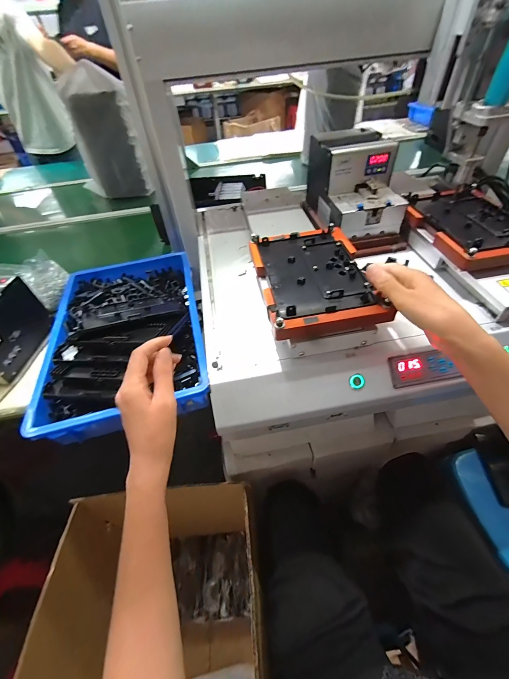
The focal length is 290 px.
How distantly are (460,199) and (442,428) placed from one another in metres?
0.492

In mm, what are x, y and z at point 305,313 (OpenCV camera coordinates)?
(64, -33, 367)

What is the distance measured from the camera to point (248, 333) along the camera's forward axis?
17.41 inches

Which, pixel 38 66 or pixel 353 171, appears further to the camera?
pixel 38 66

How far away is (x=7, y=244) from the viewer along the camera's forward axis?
1344 mm

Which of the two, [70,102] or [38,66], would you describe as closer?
[70,102]

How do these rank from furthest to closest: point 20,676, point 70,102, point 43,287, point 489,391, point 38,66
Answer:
point 38,66 > point 70,102 > point 43,287 > point 20,676 > point 489,391

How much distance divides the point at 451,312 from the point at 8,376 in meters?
0.759

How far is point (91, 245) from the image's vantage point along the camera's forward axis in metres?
1.793

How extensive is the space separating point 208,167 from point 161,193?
923mm

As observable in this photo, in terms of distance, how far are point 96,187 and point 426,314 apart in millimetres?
1403

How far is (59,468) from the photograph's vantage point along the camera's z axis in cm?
89.3

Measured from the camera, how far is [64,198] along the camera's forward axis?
1.706m

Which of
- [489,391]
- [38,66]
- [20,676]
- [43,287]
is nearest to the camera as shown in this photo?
[489,391]

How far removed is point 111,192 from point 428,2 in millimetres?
1141

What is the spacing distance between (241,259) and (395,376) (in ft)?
1.141

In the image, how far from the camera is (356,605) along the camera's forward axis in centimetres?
46.7

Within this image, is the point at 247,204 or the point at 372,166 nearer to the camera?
the point at 372,166

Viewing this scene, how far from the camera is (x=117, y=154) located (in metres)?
1.108

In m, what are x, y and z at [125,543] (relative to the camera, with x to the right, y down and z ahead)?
(-0.128, 0.202, 0.286)

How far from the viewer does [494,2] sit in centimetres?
35.7

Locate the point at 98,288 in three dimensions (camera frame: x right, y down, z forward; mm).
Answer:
(-362, -118, 672)

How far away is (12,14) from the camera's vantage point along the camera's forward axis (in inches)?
44.07
